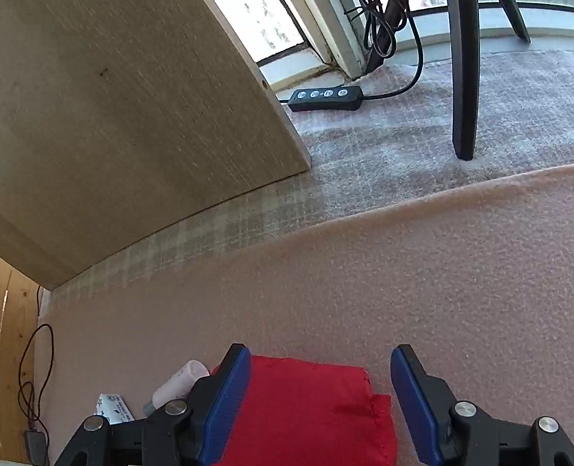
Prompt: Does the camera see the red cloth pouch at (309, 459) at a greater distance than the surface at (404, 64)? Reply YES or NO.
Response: NO

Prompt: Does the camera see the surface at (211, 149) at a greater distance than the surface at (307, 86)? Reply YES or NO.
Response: NO

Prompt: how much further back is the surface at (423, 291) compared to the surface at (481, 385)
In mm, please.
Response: 36

